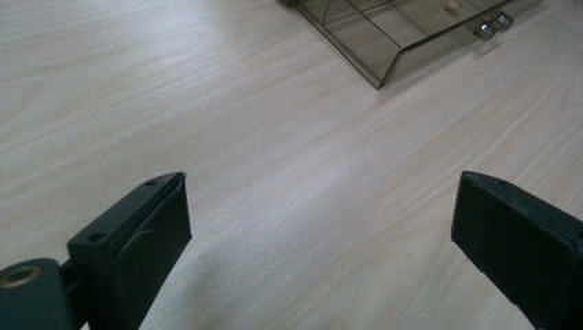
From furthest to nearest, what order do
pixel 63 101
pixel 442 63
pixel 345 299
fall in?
pixel 442 63
pixel 63 101
pixel 345 299

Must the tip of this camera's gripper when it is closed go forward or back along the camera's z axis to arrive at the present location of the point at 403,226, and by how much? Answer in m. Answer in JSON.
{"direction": "forward", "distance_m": 0.031}

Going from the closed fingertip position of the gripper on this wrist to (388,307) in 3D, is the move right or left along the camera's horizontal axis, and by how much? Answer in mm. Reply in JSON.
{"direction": "right", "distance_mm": 31}

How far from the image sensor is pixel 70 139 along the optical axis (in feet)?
0.47

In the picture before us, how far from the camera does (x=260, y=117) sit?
0.542ft

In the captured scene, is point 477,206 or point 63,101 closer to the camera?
point 477,206

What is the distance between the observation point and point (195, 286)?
11.9 cm

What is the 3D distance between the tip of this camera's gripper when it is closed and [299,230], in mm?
32

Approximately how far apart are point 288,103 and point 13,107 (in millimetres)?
138

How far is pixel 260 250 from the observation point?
0.13 m

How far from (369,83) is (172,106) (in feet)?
0.39

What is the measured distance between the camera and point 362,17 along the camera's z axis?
0.21 m

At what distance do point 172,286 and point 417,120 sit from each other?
0.520 ft

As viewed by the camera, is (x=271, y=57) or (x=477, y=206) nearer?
(x=477, y=206)

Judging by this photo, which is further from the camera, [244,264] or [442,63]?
[442,63]

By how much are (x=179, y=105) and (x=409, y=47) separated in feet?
0.43

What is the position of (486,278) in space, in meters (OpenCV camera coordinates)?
(0.090, 0.052, 0.137)

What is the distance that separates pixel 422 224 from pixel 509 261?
0.07 m

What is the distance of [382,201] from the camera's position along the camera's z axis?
15.0cm

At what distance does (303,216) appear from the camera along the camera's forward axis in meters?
0.14

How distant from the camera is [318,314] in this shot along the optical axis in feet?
0.39

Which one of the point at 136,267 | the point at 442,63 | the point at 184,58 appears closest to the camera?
the point at 136,267

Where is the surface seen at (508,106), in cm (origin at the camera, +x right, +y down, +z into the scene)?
(14.6, -4.0, 20.0)

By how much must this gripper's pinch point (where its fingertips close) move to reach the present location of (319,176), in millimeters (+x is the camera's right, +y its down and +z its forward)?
(5, -2, 39)

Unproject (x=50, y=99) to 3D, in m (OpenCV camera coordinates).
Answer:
(-0.124, -0.034, 0.151)

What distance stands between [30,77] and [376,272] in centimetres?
20.0

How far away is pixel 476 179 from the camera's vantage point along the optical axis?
0.279 feet
